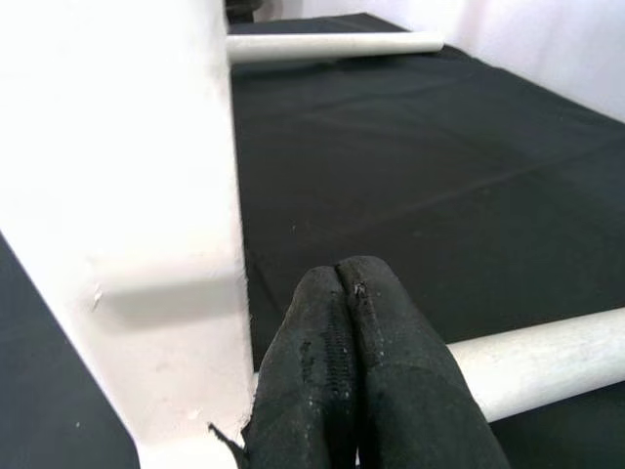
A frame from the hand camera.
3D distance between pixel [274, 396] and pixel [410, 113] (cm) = 57.2
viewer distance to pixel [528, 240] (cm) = 37.9
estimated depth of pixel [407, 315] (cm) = 7.0
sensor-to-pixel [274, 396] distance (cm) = 6.1
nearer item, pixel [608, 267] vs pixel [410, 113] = pixel [608, 267]
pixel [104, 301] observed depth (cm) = 10.9
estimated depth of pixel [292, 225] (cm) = 37.6
